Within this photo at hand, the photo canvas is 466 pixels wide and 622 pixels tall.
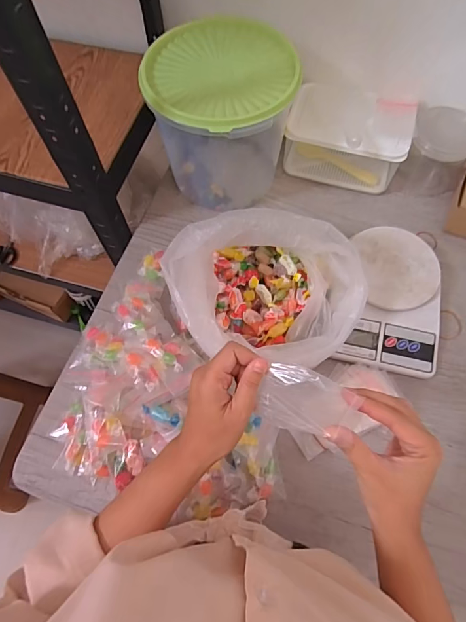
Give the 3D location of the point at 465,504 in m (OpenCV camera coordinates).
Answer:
(0.274, 0.228, 0.455)

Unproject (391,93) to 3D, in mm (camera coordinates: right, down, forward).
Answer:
(252, -344, 612)

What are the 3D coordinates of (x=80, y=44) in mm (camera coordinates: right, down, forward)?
(-273, -479, 693)

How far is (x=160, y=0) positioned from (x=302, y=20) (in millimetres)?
222

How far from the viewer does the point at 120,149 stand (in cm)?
57.7

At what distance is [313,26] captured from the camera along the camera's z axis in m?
0.61

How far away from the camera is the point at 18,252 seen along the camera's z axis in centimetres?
93.7

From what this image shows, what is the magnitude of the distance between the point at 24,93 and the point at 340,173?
1.587 ft

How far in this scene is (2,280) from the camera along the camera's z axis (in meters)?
1.25

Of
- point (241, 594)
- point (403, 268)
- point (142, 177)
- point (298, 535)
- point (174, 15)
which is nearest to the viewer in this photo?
point (241, 594)

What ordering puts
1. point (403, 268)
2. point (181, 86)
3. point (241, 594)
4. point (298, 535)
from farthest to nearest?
1. point (403, 268)
2. point (181, 86)
3. point (298, 535)
4. point (241, 594)

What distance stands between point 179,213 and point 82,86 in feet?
0.89

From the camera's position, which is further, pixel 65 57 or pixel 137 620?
pixel 65 57

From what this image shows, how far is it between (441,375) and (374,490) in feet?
0.96

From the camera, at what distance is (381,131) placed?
1.930ft

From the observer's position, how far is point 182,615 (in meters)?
0.20

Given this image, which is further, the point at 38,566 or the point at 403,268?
the point at 403,268

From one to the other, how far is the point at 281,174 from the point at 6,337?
122.8 centimetres

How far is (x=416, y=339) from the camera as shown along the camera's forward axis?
1.720 ft

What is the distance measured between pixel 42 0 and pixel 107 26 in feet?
0.34

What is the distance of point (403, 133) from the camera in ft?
1.91

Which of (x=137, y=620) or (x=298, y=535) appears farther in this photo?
(x=298, y=535)

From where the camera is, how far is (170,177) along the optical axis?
661 millimetres
